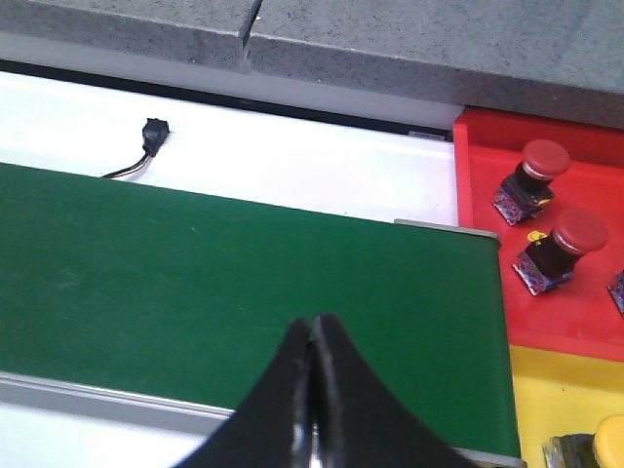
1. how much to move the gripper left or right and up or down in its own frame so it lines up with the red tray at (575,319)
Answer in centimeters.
21.0 right / 13.8 down
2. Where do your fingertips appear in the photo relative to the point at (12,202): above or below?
below
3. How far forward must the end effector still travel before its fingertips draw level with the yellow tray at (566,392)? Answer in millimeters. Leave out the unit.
192
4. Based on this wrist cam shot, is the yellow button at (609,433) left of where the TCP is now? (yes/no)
no
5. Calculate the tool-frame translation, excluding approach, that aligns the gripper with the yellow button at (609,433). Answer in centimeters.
16.2 right / 13.1 down
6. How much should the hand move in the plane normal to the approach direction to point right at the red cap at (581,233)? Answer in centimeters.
19.1 right / 5.8 down
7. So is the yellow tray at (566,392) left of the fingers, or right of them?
right
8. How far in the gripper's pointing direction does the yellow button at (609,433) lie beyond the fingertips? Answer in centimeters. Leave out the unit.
11.2
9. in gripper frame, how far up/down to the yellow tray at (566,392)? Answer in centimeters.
17.0 down
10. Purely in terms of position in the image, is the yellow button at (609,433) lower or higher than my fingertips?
lower
